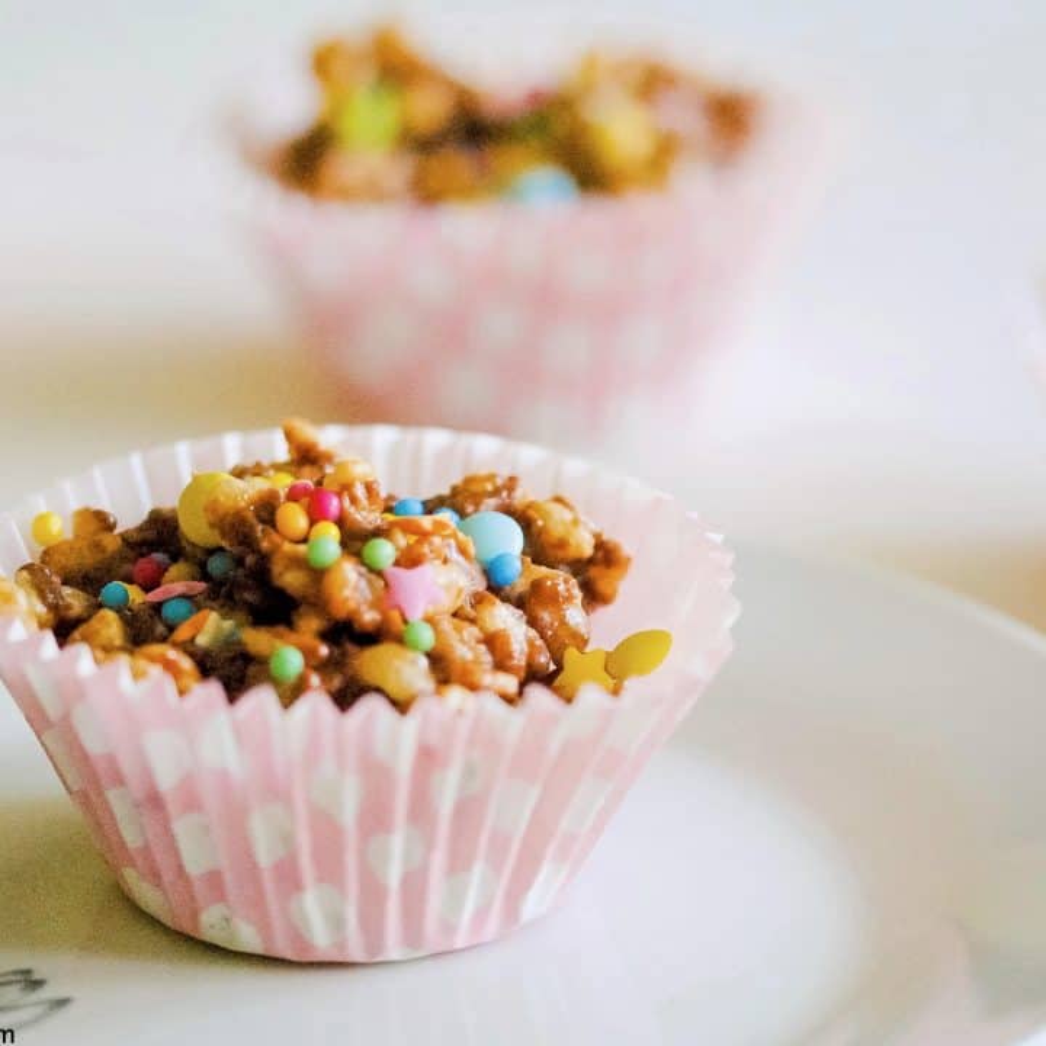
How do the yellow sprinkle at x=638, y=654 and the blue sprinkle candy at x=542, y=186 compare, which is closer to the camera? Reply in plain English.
The closer one is the yellow sprinkle.
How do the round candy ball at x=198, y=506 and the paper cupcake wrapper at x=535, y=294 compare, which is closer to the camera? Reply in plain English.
The closer one is the round candy ball.
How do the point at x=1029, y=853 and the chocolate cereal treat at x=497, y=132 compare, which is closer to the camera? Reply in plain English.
The closer one is the point at x=1029, y=853.
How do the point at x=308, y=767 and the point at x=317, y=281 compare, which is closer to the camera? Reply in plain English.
The closer one is the point at x=308, y=767.
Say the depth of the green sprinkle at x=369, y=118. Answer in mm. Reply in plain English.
Depth: 328 mm.
